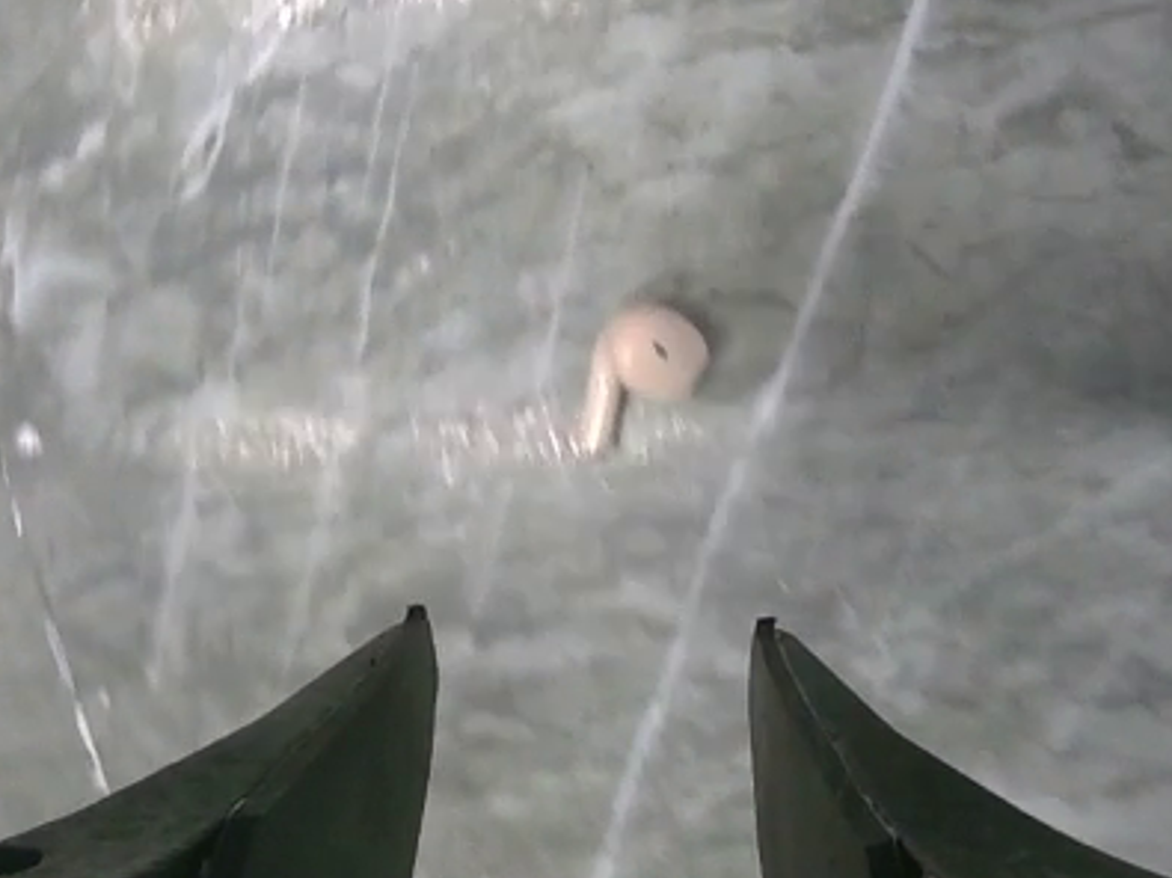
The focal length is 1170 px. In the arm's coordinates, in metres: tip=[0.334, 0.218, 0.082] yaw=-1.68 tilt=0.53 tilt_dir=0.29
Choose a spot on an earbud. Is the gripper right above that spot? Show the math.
Earbud: at (651, 351)
Going straight down, the gripper lands at: (690, 464)
Offset right in the picture ≈ -0.006 m
Offset up in the picture ≈ 0.021 m
Picture right, in the arm's axes = (cos(yaw), sin(yaw)) = (cos(-1.68), sin(-1.68)) = (-0.109, -0.994)
Picture up, in the arm's axes = (-sin(yaw), cos(yaw)) = (0.994, -0.109)
Move = offset right · picture right + offset up · picture up = -0.006 · (-0.109, -0.994) + 0.021 · (0.994, -0.109) = (0.022, 0.004) m
New position = tip + move = (0.334, 0.218) + (0.022, 0.004) = (0.356, 0.222) m
Length of the move = √(0.022² + 0.004²) = 0.022 m
Lined up (within 0.02 m)? 0.022 ≥ 0.02, so no
